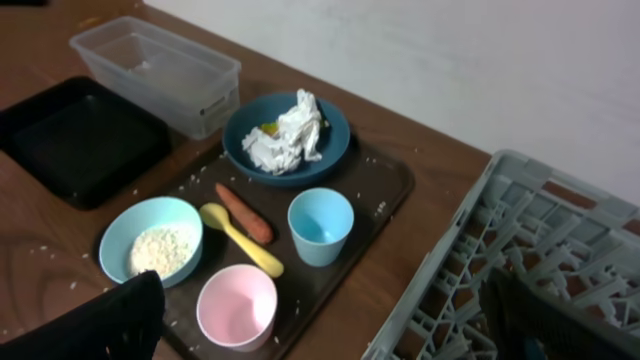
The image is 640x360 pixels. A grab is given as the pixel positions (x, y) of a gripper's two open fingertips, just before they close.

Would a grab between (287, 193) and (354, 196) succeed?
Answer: No

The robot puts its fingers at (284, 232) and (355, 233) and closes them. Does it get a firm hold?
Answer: Yes

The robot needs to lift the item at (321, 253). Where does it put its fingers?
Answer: [[283, 234], [354, 240]]

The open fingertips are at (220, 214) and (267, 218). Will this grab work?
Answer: No

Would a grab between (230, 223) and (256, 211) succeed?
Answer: Yes

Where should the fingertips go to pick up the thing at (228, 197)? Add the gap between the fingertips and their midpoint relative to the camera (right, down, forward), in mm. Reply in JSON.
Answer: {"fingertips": [[228, 224], [253, 206]], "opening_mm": 43, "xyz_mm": [-107, 53, 464]}

